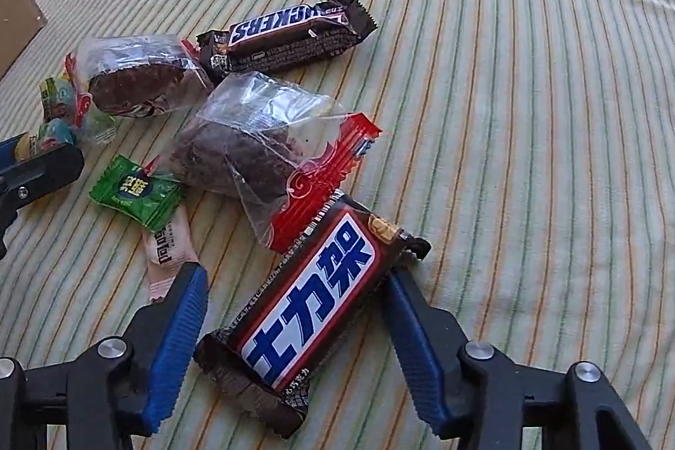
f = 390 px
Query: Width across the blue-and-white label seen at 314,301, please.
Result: 1.6 centimetres
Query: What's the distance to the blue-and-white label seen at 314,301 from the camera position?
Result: 10.5 centimetres
